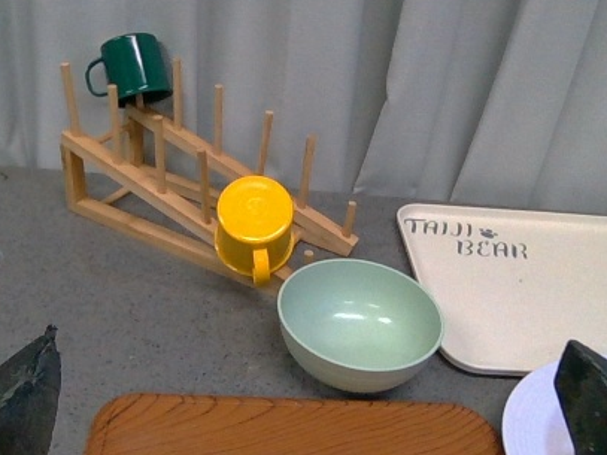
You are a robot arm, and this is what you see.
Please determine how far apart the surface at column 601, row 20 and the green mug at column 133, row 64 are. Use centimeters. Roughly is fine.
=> Roughly 52 cm in a straight line.
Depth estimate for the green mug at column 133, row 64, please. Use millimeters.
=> The green mug at column 133, row 64 sits about 670 mm away.
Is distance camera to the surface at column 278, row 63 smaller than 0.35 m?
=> no
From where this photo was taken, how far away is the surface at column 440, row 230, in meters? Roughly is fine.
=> The surface at column 440, row 230 sits about 0.74 m away.
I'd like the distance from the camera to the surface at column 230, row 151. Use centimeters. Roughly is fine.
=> Somewhere near 75 cm.
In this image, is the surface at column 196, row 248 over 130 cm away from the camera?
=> no
